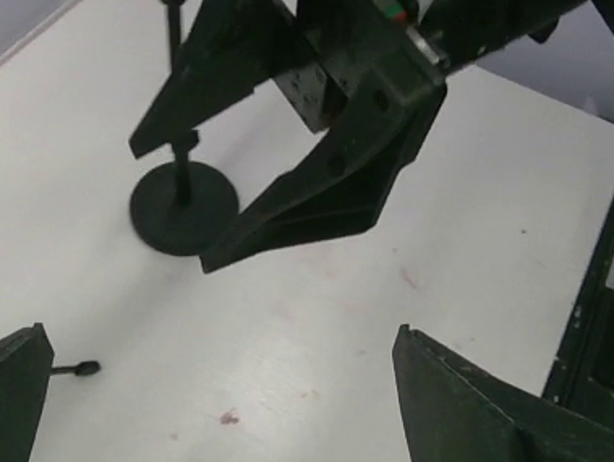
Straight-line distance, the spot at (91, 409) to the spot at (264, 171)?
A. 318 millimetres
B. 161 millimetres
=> A. 318 millimetres
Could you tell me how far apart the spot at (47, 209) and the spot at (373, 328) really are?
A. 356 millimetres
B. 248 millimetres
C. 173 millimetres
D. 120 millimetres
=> A. 356 millimetres
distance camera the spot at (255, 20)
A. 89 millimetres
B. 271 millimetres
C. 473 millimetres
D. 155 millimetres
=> B. 271 millimetres
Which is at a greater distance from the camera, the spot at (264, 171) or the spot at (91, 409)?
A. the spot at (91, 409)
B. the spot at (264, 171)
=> B. the spot at (264, 171)
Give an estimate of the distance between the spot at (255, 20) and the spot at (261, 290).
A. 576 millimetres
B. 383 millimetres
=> B. 383 millimetres
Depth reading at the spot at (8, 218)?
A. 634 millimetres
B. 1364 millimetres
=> A. 634 millimetres
